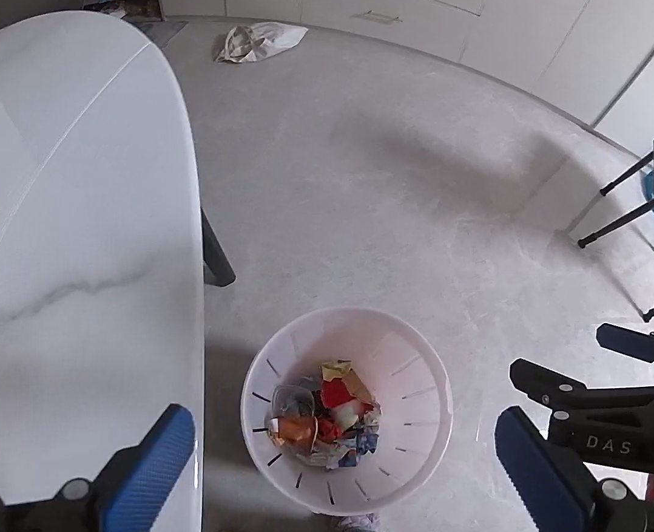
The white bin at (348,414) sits twenty-two inches from the camera.
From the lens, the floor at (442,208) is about forty-six inches away.
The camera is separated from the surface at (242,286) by thirty-nine inches.
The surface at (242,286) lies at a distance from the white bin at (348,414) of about twenty-one inches.
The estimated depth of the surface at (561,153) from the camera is fifty-four inches.
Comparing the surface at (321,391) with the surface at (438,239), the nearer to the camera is the surface at (321,391).
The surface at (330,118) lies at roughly fifty-one inches from the camera.
